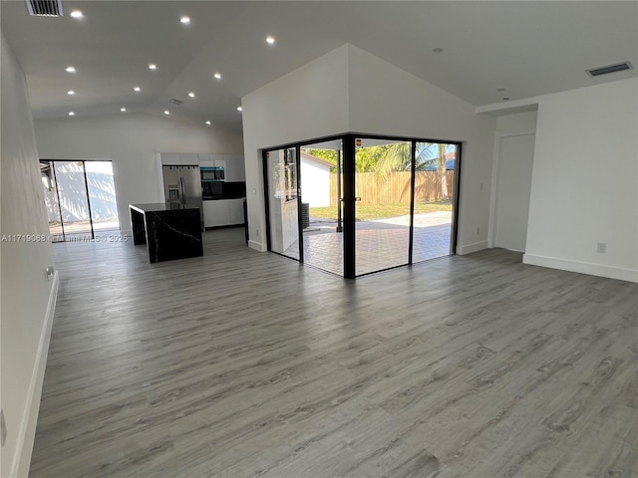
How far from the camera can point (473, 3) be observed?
3127mm

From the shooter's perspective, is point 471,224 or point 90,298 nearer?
point 90,298

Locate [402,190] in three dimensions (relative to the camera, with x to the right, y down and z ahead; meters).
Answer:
(1.35, -0.79, 5.50)

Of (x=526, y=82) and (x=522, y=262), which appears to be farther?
(x=522, y=262)

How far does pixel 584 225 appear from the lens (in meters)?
4.79

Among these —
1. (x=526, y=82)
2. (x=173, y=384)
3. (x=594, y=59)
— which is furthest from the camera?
(x=526, y=82)

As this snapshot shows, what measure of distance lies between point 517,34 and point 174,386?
181 inches

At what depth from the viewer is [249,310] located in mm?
3783

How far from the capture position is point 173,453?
5.93 ft

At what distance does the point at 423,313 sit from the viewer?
3574 millimetres

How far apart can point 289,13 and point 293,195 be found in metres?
3.15

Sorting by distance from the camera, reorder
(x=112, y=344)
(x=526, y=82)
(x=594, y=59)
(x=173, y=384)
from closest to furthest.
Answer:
(x=173, y=384) < (x=112, y=344) < (x=594, y=59) < (x=526, y=82)

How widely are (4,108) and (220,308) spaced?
2599 millimetres

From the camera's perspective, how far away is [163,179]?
376 inches

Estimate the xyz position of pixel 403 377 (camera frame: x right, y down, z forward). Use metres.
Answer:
(0.61, 1.01, 2.45)

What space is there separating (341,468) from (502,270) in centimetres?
441

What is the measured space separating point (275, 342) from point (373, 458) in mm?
1456

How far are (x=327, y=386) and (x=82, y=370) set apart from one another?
1918 mm

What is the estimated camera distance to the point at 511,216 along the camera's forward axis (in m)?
6.36

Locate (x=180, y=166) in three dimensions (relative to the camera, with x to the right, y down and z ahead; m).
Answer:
(-3.99, -2.09, 9.77)

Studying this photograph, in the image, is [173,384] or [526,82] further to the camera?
[526,82]

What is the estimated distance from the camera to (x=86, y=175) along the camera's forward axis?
881 centimetres

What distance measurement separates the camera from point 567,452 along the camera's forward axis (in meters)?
1.78
